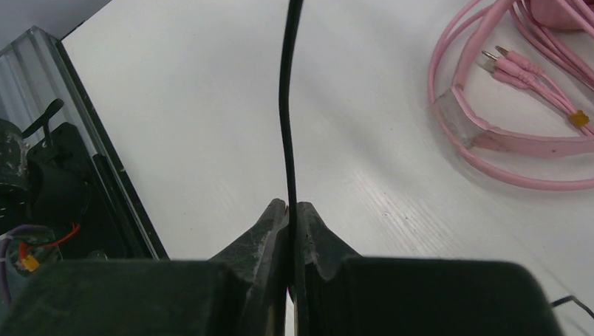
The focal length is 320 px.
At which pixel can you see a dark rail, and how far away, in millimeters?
(97, 176), 356 millimeters

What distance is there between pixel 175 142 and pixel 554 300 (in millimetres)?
370

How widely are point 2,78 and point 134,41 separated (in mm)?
214

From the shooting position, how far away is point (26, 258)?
33.5cm

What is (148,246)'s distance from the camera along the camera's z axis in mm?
327

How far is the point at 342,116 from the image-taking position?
31.4 centimetres

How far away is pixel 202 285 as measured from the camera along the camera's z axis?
1.40 inches

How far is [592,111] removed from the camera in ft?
0.844

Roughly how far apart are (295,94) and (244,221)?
0.455ft

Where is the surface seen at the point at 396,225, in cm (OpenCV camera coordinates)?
(8.6, 5.0, 27.6)

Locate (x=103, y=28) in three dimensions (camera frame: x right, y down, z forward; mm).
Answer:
(-266, -191, 432)

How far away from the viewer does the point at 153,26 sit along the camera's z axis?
16.10 inches

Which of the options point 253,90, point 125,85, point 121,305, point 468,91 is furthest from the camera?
point 125,85

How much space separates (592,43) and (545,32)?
0.041 meters

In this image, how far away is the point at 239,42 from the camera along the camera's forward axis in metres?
0.368

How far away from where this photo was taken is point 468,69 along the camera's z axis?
0.872ft

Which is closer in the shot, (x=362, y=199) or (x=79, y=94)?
(x=362, y=199)

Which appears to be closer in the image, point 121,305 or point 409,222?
point 121,305
